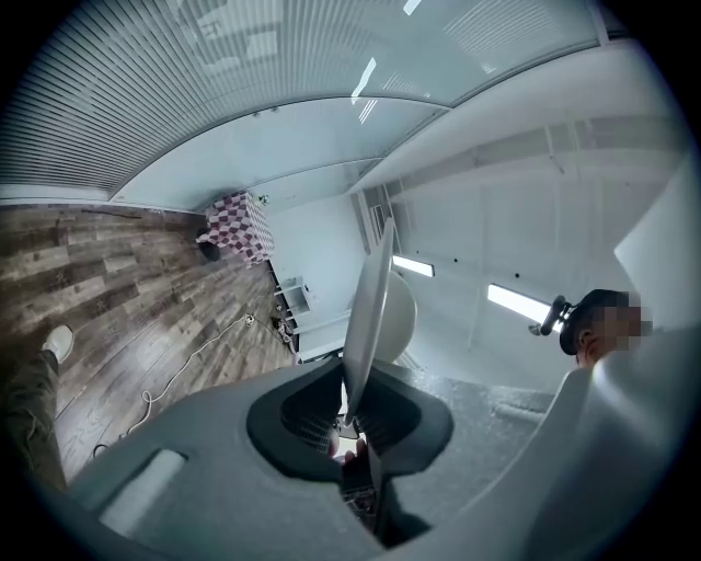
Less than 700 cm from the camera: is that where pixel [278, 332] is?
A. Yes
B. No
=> A. Yes
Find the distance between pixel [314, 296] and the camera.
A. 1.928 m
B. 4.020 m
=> B. 4.020 m
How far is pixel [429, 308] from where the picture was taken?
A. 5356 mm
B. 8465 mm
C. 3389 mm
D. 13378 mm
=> C. 3389 mm
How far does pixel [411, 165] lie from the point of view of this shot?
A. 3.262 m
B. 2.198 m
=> B. 2.198 m
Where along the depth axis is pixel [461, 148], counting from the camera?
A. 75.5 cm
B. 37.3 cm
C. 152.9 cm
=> C. 152.9 cm
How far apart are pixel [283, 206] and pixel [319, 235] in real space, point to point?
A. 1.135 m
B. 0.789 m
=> A. 1.135 m
